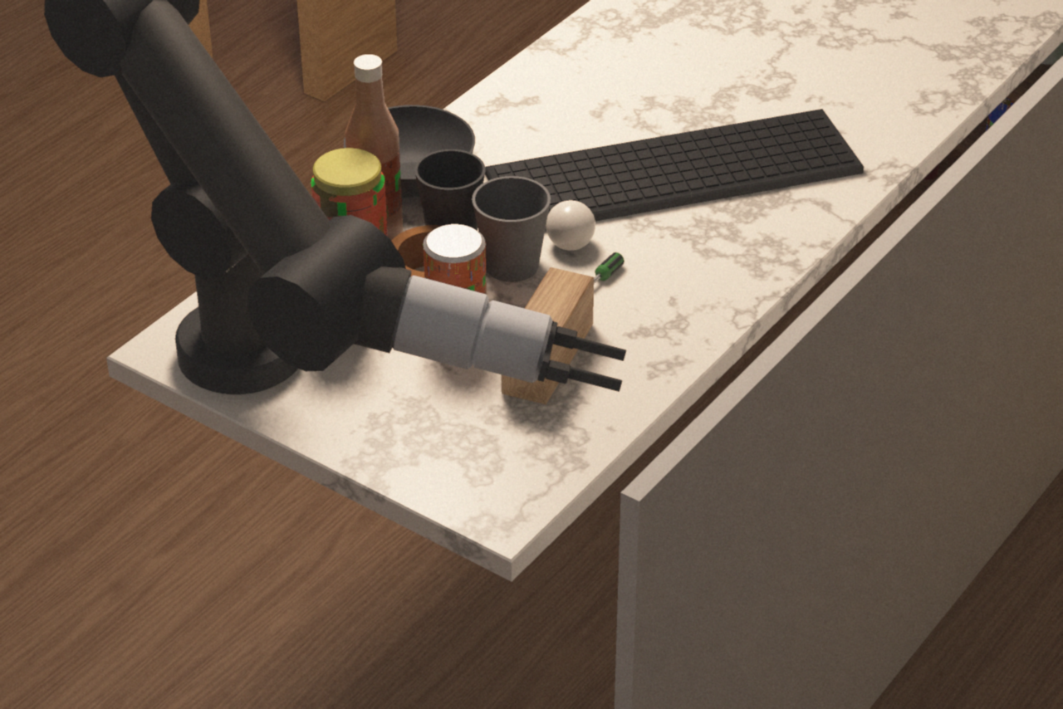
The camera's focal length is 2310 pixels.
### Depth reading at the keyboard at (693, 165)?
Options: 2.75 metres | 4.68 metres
2.75 metres

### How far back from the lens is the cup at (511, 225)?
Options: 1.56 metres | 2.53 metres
2.53 metres

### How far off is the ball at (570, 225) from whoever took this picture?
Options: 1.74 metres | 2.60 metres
2.60 metres

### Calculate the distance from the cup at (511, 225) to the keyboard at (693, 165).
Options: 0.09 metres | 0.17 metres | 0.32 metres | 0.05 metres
0.32 metres

